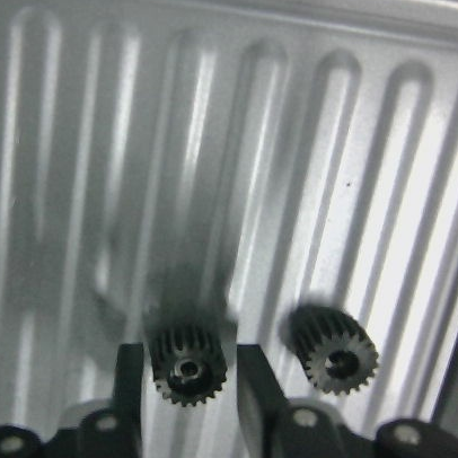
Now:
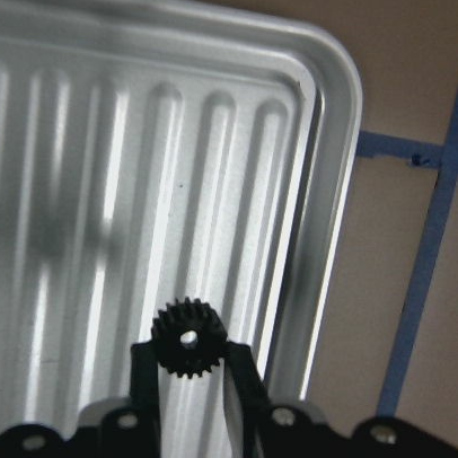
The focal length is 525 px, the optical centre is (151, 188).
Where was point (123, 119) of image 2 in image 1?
[280, 97]
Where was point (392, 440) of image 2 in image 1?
on the gripper
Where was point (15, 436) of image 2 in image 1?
on the gripper
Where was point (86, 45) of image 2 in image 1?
[238, 1]
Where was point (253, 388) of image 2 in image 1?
on the gripper
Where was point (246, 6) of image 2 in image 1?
out of view
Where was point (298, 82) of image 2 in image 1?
out of view
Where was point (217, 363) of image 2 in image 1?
on the gripper
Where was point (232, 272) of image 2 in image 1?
[405, 295]
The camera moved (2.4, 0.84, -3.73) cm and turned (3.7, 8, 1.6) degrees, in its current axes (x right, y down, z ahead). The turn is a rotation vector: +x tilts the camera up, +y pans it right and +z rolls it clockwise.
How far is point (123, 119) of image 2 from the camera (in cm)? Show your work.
In image 1: (280, 97)
Lens distortion: small
Corrected for the turn = (280, 97) rotated by (-3.7, -8, -1.6) degrees = (202, 131)
Shift in x = 202 - 123 = 79 px
Pixels from centre = 202 - 151 = 51 px
Depth = (focal length · move right - pixels from centre · move ahead) / shift = (525 · 2.4 - 51 · (-3.73)) / 79 = (1260 - (-190.23)) / 79 = 1450.23 / 79 = 18.4 cm
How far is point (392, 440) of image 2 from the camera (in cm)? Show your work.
In image 1: it moves with the camera, so can't triangulate
Estimated depth ≈ 10.2 cm
